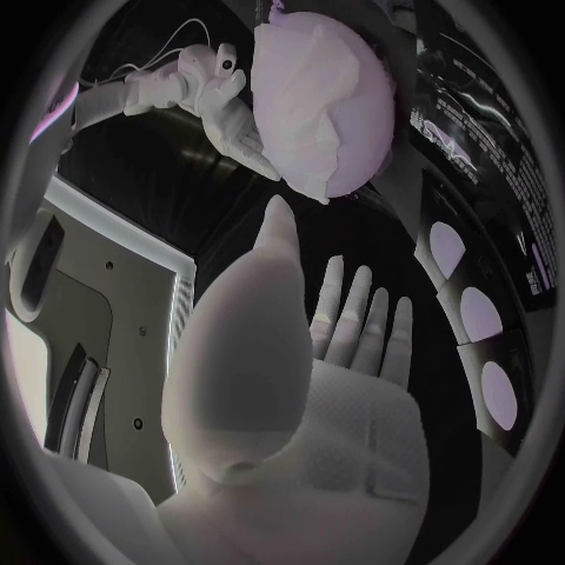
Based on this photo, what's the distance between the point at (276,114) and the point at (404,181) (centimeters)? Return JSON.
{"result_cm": 21.8}

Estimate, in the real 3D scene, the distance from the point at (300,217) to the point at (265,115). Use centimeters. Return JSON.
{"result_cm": 66.7}

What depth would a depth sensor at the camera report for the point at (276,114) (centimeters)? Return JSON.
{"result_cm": 10.9}

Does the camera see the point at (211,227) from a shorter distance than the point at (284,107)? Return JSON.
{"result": false}

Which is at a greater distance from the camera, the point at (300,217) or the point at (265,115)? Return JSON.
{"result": "point at (300,217)"}

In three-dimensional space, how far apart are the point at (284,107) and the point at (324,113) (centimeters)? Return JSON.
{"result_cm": 3.4}

